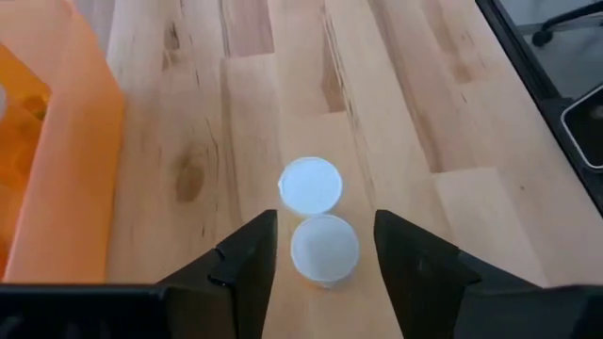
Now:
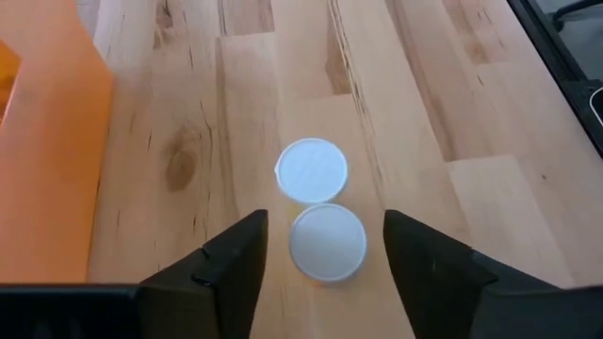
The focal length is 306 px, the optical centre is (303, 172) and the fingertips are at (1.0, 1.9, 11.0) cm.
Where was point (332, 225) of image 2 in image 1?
[328, 233]
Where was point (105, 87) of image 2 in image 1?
[118, 107]
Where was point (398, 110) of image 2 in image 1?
[388, 126]
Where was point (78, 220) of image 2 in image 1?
[97, 228]
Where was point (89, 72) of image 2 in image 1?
[106, 95]
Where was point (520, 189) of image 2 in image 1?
[500, 199]
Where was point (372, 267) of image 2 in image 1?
[364, 271]
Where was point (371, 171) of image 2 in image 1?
[364, 183]
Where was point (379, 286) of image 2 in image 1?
[370, 288]
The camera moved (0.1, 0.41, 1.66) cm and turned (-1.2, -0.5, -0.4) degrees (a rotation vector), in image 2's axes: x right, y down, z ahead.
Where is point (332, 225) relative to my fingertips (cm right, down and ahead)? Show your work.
Same point in image 1: (328, 233)
Lens distortion: small
Without the rotation = (328, 233) rotated by (1.2, 0.5, 0.4) degrees = (330, 227)
Parallax in x = 330 − 332 = -2 px, too small to triangulate
Estimated depth ≈ 10.4 cm
Right of the camera = (x − centre x) × depth ÷ focal length = (332 − 303) × 10.4 ÷ 306 = 1.0 cm
Down from the camera = (y − centre y) × depth ÷ focal length = (225 − 172) × 10.4 ÷ 306 = 1.8 cm
Offset = (right, down, depth) − fingertips = (1.0, 1.8, 10.4) − (1.0, 1.9, 11.0) = (0.0, -0.1, -0.6) cm
Is that point where the fingertips would close? yes
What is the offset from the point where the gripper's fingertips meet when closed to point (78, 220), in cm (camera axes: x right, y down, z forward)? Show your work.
Same point in image 1: (97, 228)
Lens distortion: small
Without the rotation = (97, 228) rotated by (1.2, 0.5, 0.4) degrees = (101, 220)
Parallax in x = 101 − 78 = 23 px
Pixels from centre = 101 − 303 = -202 px
Depth = (focal length × move right − pixels from centre × move ahead) ÷ parallax = (306 × 0.1 − (-202) × 1.66) ÷ 23 = (30.6 − (-335.32)) ÷ 23 = 365.92 ÷ 23 = 15.9 cm
Right of the camera ≈ -11.8 cm
Down from the camera ≈ 2.6 cm
Offset = (right, down, depth) − fingertips = (-11.8, 2.6, 15.9) − (1.0, 1.9, 11.0) = (-12.8, 0.7, 4.9) cm
Is that point where the fingertips would close? no
